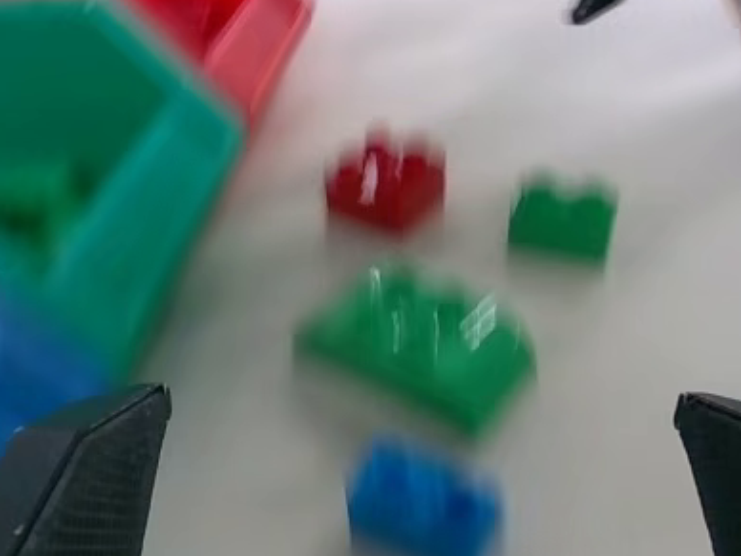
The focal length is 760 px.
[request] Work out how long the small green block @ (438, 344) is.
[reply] about 5.7 centimeters
